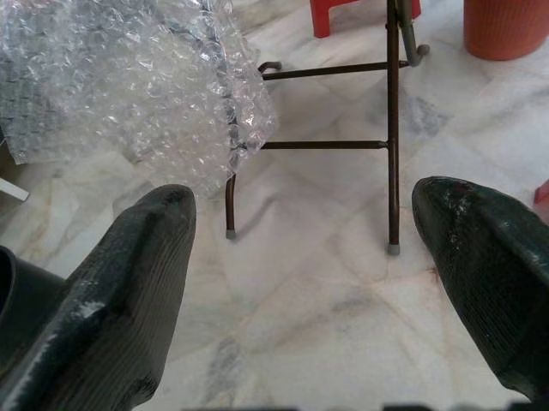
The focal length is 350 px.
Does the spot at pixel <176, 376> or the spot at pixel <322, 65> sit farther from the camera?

spot at pixel <322, 65>

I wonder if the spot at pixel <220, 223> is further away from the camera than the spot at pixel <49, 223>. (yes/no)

no

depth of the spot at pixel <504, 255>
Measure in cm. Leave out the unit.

6.3

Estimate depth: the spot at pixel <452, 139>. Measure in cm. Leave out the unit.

82.8

